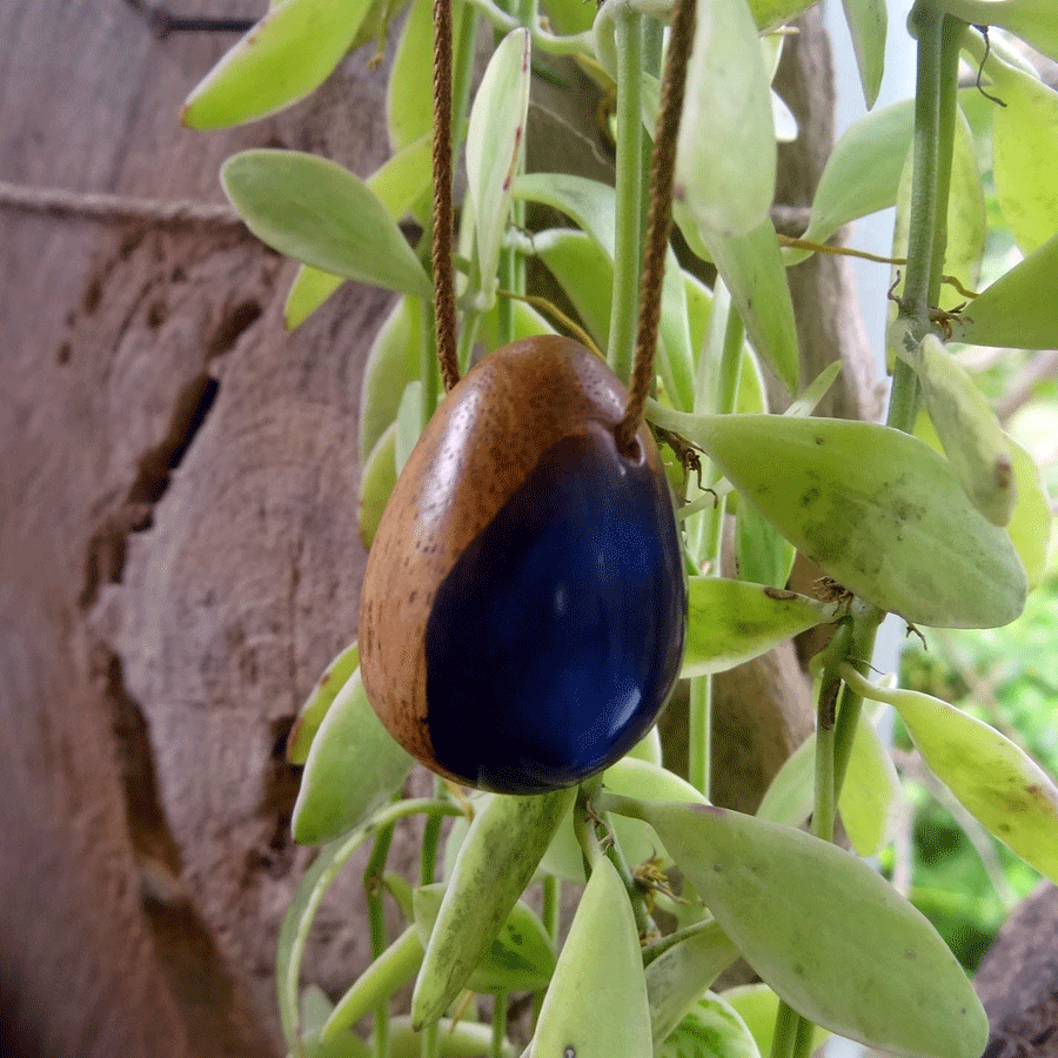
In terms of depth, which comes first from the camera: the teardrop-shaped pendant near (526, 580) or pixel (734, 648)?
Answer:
That's the teardrop-shaped pendant near (526, 580).
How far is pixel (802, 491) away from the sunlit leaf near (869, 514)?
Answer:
About 0.7 centimetres.
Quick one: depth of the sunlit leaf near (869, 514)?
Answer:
Its depth is about 14.4 centimetres.
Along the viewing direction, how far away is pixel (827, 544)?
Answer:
Roughly 14.5 centimetres from the viewpoint.
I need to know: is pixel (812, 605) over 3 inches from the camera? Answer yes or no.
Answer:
Yes.
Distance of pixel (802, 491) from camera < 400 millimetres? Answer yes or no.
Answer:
Yes.
